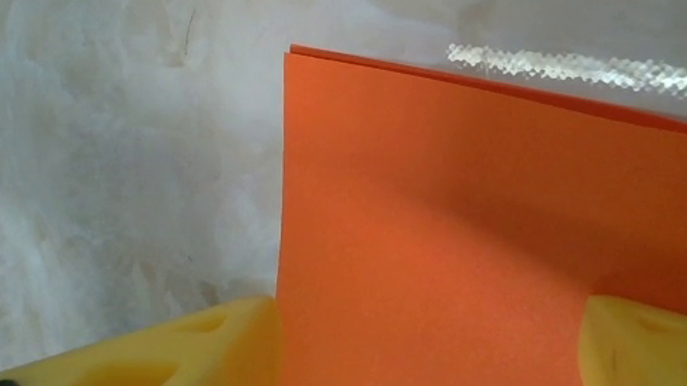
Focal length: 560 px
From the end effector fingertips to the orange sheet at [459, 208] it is 21 millimeters.
